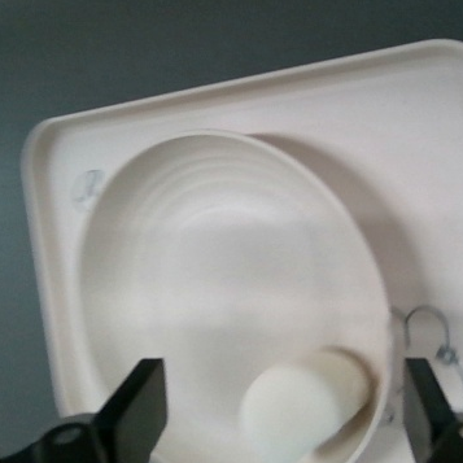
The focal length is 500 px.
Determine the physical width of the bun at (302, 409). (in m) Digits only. 0.044
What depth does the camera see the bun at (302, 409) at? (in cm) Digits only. 23.7
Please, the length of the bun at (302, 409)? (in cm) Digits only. 6.5
